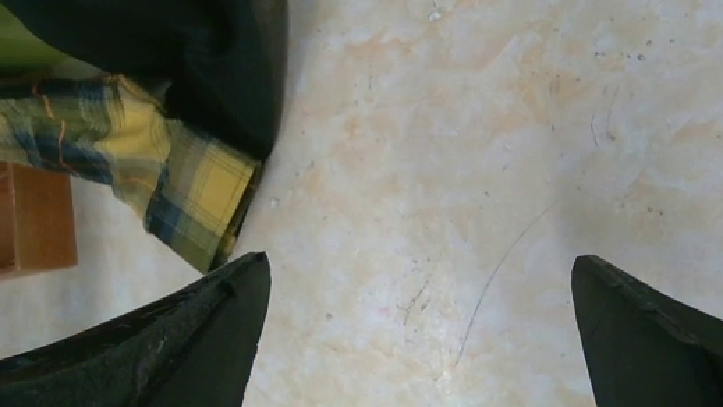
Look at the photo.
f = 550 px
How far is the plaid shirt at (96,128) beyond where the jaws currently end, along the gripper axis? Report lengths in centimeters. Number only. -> 20.4
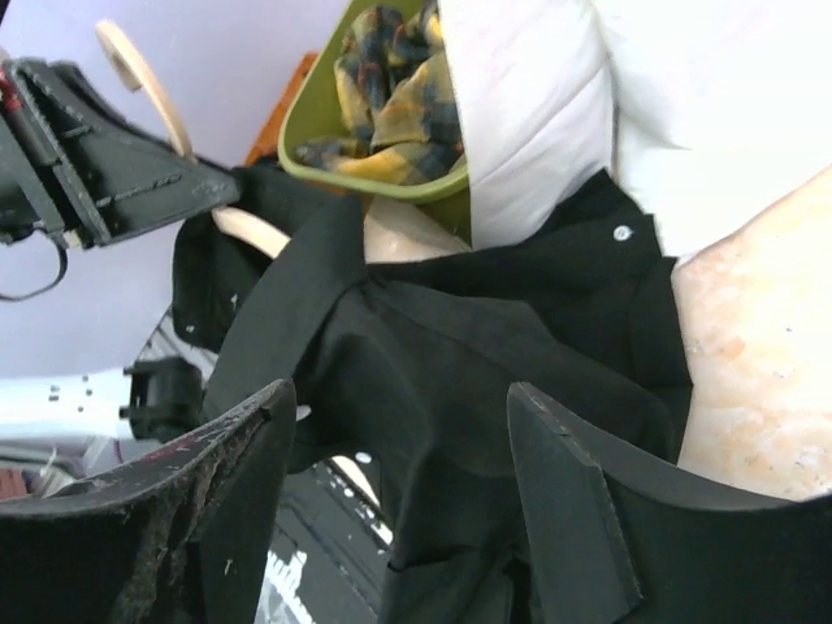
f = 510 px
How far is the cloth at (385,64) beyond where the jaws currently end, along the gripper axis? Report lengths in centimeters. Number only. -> 42.3
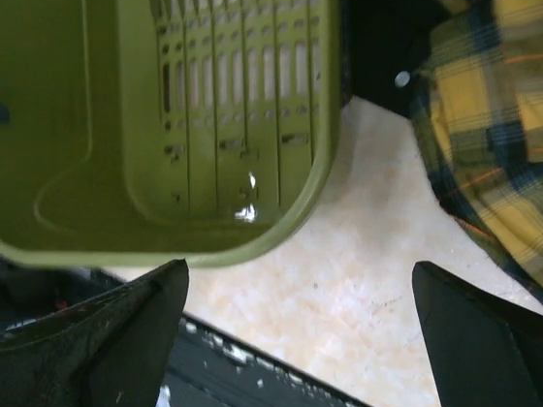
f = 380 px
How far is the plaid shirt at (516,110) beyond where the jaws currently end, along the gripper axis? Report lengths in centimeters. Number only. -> 16.2
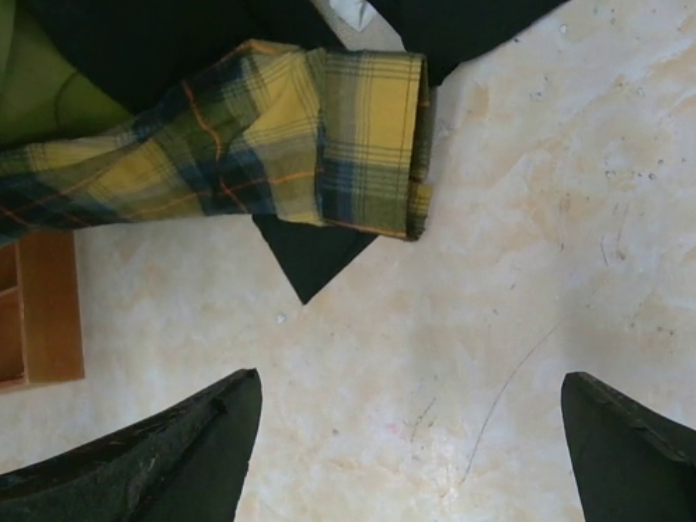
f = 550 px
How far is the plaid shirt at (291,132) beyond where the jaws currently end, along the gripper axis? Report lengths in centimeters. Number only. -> 22.1
